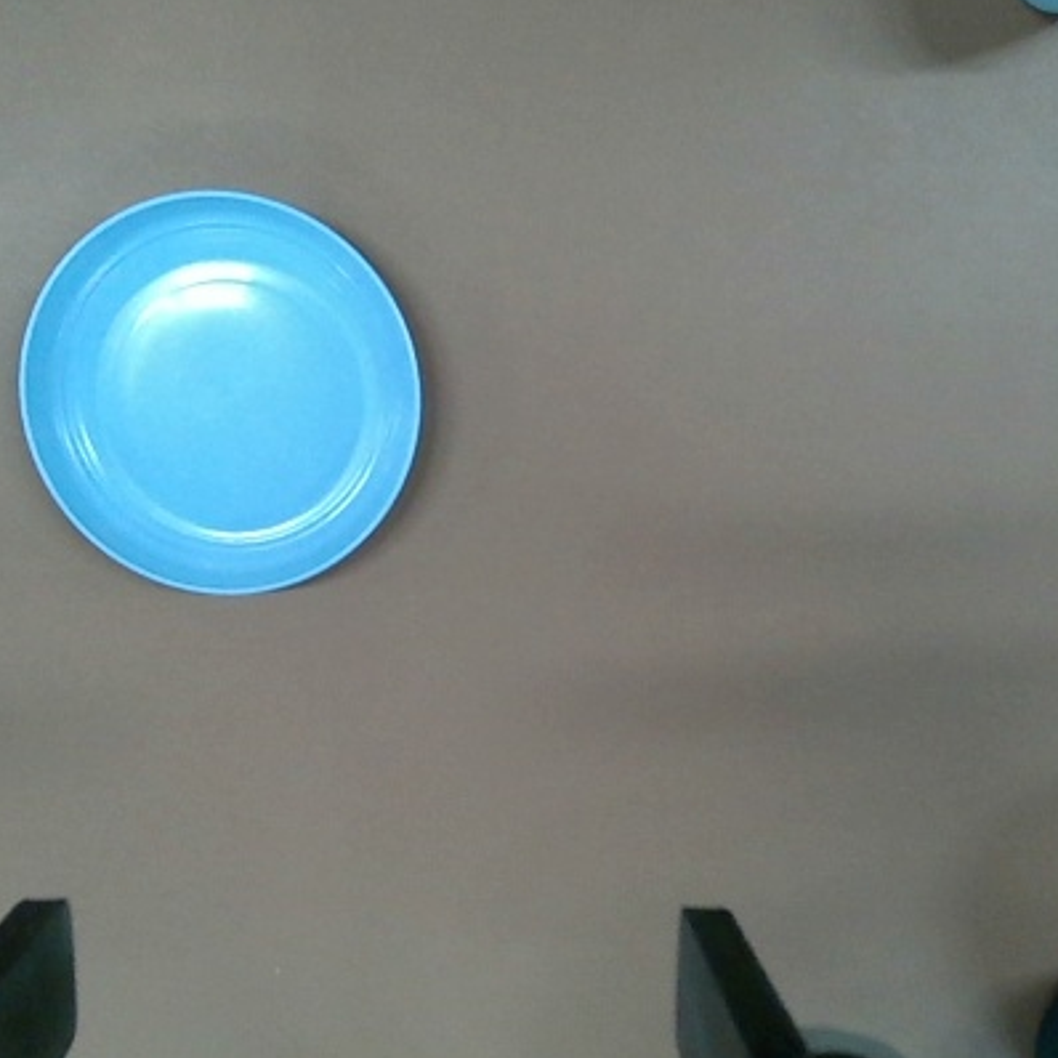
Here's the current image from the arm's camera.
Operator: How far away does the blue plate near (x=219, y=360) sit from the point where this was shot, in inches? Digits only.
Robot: 20.6
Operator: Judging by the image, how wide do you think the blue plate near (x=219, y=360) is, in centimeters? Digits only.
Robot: 19.7
